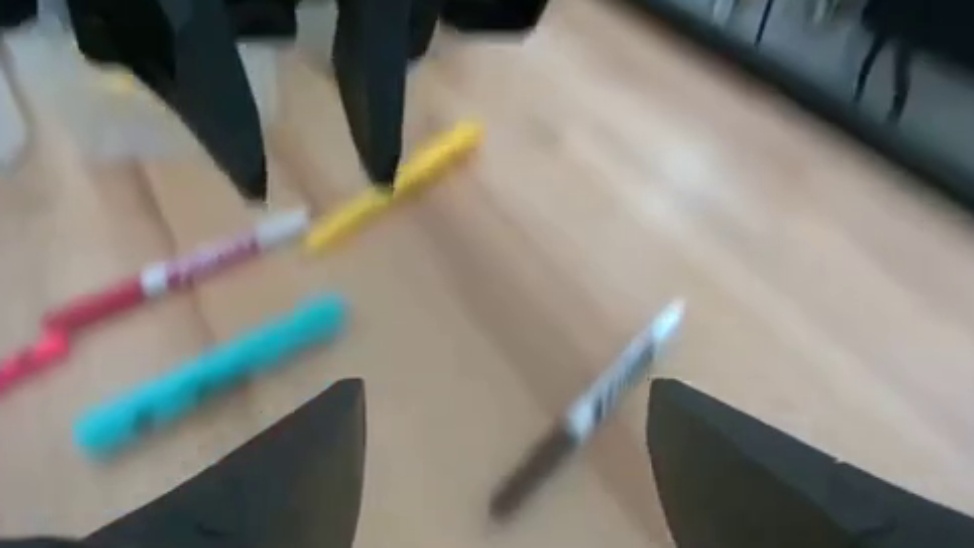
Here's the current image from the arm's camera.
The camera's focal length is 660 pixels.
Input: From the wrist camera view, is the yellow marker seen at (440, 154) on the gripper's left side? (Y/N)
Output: Y
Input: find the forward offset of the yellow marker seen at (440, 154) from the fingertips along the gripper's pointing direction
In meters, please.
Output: Still 0.29 m.
